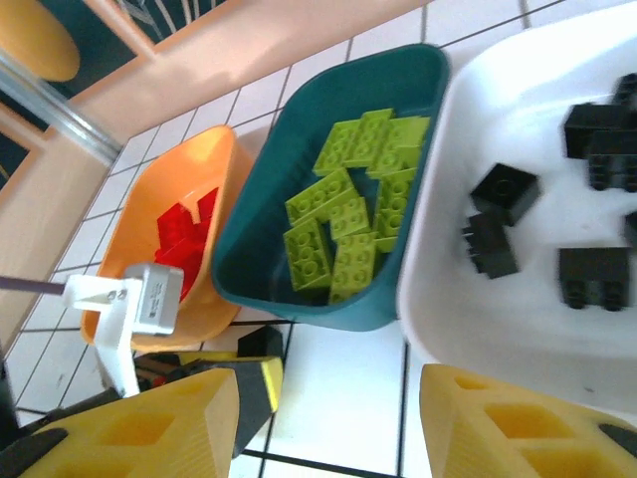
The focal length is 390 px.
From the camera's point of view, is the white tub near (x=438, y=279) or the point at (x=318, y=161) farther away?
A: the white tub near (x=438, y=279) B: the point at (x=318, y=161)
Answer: B
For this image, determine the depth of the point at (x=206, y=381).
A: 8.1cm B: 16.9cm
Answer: A
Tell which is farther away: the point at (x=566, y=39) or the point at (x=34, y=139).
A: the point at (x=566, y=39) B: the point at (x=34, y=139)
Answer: B
